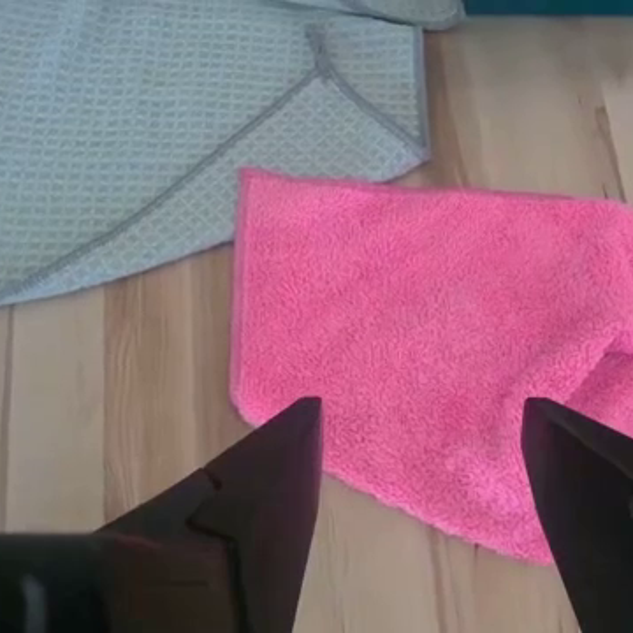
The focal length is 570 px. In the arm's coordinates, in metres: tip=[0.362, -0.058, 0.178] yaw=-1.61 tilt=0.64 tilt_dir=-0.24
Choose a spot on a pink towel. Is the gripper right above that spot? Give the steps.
Pink towel: pixel (489, 343)
Spot straight below the gripper: (338, 452)
Error right in the picture ≈ 0.082 m
Error up in the picture ≈ 0.059 m
Picture right, in the arm's axes = (cos(yaw), sin(yaw)) = (cos(-1.61), sin(-1.61)) = (-0.039, -0.999)
Picture up, in the arm's axes = (-sin(yaw), cos(yaw)) = (0.999, -0.039)
Move = error right * picture right + error up * picture up = 0.082 * (-0.039, -0.999) + 0.059 * (0.999, -0.039) = (0.056, -0.084) m
Target = tip + move = (0.362, -0.058) + (0.056, -0.084) = (0.418, -0.142) m
Length of the move = sqrt(0.056^2 + (-0.084)^2) = 0.101 m
Lined up (within 0.02 m)? 0.101 >= 0.02, so no
